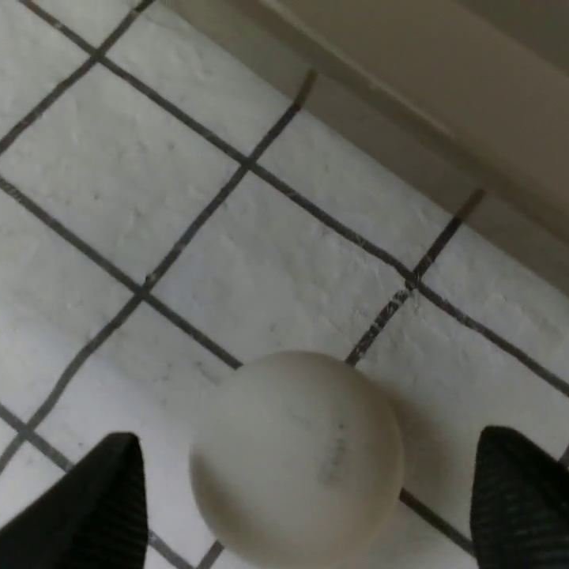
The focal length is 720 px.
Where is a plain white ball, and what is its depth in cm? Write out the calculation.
Location: (296, 455)
Edge pixels: (190, 460), (403, 460)
Apparent size = 403 - 190 = 213 px
Actual size ~ 3.8 cm
Depth = focal length * actual size / apparent size = 720 * 3.8 / 213 = 12.8 cm
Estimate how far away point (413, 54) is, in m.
0.078
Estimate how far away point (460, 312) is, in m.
0.162
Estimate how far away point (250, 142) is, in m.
0.174
